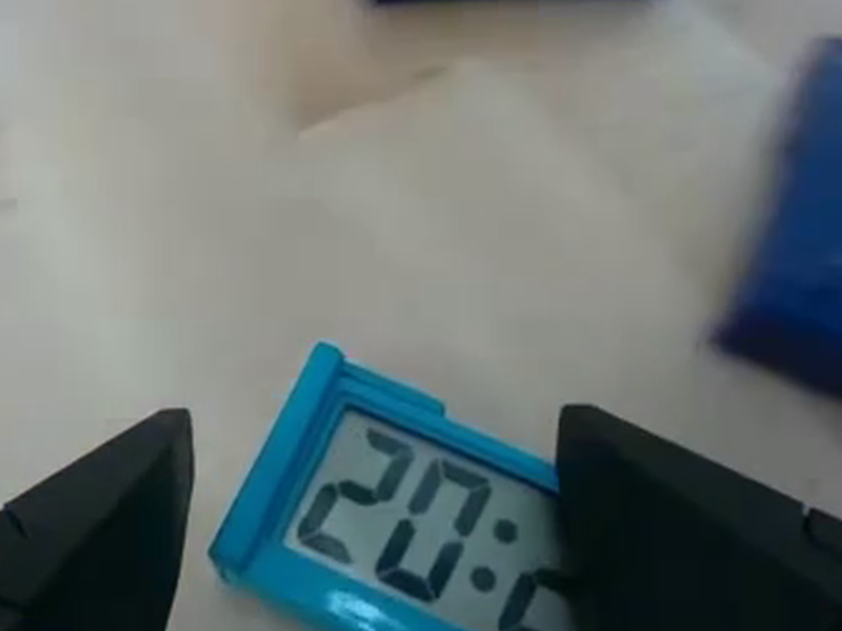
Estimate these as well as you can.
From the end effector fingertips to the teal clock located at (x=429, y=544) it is 0.7 in.
